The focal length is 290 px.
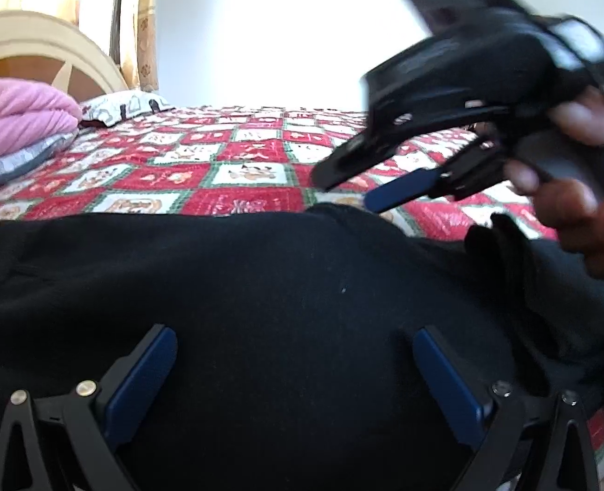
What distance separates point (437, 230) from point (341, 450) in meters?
0.200

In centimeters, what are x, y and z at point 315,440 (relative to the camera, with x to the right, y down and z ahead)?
(0.5, 6.2, 7.5)

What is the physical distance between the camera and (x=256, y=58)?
184.2 cm

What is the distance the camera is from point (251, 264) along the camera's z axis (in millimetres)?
127

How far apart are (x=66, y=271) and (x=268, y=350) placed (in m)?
0.109

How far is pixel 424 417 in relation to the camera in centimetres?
8.1

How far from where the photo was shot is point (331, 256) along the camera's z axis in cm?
14.0

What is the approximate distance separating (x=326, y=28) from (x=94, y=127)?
6.263 feet

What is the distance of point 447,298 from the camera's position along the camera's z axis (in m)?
0.129

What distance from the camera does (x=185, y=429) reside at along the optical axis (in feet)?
0.232

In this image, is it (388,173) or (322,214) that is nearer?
(322,214)

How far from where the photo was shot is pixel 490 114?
4.06 inches

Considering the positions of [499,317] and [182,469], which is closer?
[182,469]

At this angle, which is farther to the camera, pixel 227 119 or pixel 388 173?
pixel 227 119

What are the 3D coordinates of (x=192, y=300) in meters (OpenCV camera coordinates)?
(-0.045, 0.023, 0.109)

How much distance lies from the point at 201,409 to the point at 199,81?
2376 millimetres

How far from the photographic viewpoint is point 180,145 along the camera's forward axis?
431 millimetres

